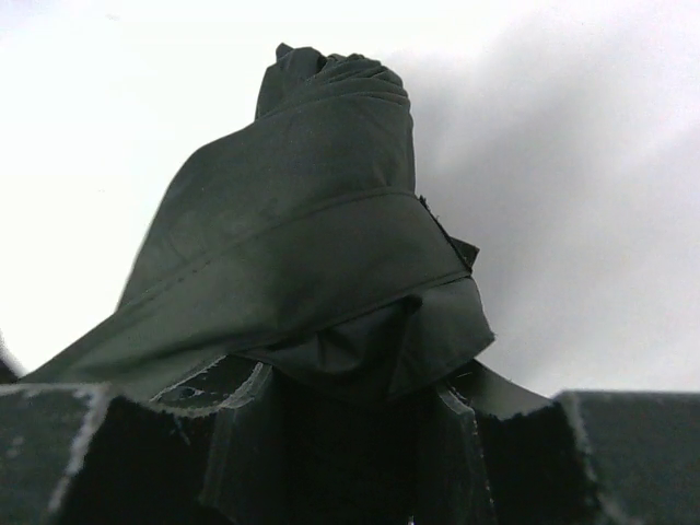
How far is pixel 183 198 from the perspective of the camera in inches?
4.50

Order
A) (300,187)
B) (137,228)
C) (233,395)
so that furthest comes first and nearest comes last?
(137,228) > (300,187) > (233,395)

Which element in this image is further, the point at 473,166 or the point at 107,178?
the point at 107,178

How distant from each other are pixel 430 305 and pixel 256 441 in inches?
1.82

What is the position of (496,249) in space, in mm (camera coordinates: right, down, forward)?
(63, -4, 181)

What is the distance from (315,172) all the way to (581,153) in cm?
12.9

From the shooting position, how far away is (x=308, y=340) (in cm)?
9.4

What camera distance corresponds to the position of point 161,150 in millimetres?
242

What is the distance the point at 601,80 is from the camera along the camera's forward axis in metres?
0.178

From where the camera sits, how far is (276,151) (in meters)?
0.112

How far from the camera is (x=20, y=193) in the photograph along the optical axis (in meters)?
0.270

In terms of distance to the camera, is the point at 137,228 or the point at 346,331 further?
the point at 137,228

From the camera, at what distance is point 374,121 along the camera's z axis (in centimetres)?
11.8

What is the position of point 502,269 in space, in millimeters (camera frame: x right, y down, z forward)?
(65, 4, 179)

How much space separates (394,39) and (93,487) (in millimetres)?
222

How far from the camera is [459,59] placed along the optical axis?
0.649 feet

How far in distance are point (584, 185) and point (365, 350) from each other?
0.134 meters

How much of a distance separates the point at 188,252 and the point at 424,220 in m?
0.062

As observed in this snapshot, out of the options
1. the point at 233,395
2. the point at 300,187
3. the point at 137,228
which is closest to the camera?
the point at 233,395

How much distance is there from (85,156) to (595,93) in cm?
28.0

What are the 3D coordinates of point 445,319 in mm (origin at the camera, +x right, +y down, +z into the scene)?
(21, 14, 94)

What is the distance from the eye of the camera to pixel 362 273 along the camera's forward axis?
9.9 centimetres

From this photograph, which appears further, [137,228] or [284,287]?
[137,228]
